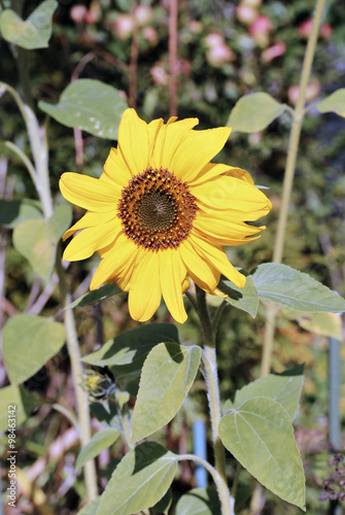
How far does the sunflower center lie from the point of view of this shot?
Answer: ~67.1 centimeters
How far does the sunflower lie from the point of view of this shot?
Answer: ~66.9 centimeters
How far does the green leaf located at (266, 446) lie from the point of view of this shot?
Answer: ~65.0 centimeters
How far does the point at (102, 393) lie from the point of view of this shot?
Answer: ~76.7 centimeters
How far does the yellow petal located at (232, 198) lie from the point of view of this shot?
Answer: ~62.8 centimeters
How far does the point at (110, 199) lie from the point of view of this shot?
Answer: ~66.1 centimeters
Camera-to-point at (158, 186) range?
Answer: ~65.0 centimeters
